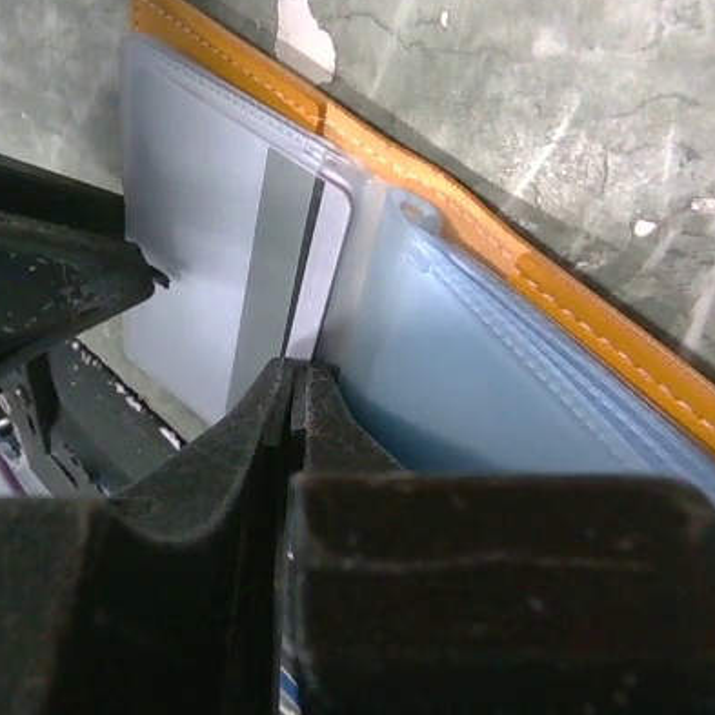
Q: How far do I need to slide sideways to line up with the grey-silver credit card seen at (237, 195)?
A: Maybe 1.6 centimetres left.
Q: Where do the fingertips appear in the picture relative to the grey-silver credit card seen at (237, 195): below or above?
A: In the picture, the fingertips are below the grey-silver credit card seen at (237, 195).
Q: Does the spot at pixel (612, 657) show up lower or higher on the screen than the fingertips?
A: In the camera image, the spot at pixel (612, 657) appears lower than the fingertips.
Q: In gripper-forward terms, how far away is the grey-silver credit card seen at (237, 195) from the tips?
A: 2.9 centimetres along the approach axis.
